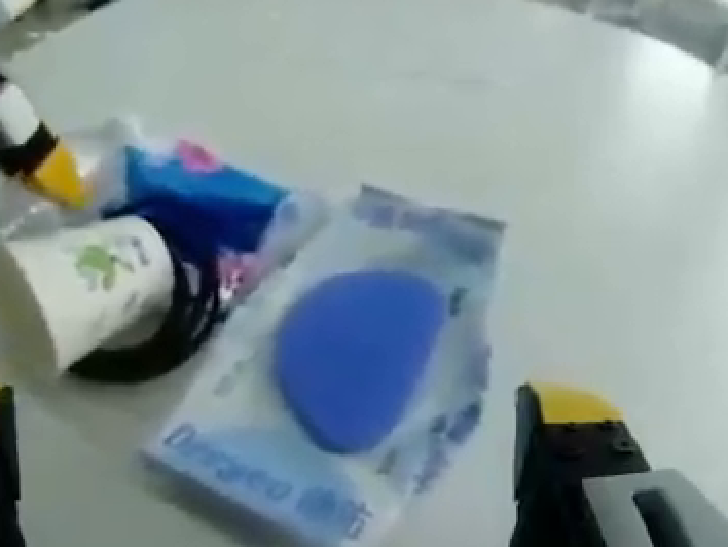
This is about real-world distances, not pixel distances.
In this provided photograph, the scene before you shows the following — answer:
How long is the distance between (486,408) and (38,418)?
0.229 metres

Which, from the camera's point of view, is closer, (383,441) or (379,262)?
(383,441)

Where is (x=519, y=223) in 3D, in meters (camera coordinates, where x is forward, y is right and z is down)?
(0.309, 0.116, -0.033)

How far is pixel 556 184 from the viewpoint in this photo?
0.347 metres

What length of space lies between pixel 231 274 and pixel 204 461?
10.9cm

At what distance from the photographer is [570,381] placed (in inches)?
8.95

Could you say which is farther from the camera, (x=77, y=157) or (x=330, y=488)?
(x=77, y=157)

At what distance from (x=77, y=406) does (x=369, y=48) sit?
502 mm

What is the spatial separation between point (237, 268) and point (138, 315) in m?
0.062

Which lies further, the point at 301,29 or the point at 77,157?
the point at 301,29

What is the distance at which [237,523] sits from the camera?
0.163 m

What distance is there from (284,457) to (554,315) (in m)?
0.180

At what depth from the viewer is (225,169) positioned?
0.939 feet

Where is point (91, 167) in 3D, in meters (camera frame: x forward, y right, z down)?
(0.238, -0.176, -0.066)

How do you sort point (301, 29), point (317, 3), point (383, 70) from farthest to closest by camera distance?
point (317, 3), point (301, 29), point (383, 70)

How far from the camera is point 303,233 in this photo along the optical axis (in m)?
0.255

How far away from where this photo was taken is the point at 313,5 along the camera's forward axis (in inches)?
24.70

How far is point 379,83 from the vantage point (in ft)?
1.420

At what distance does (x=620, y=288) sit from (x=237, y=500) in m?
0.271

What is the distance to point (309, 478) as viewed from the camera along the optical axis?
0.162 m

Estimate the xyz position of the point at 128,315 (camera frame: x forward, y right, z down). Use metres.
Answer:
(0.188, -0.111, 0.024)

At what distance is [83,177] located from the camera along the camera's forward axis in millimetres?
229

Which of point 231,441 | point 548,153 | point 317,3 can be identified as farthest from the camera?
point 317,3
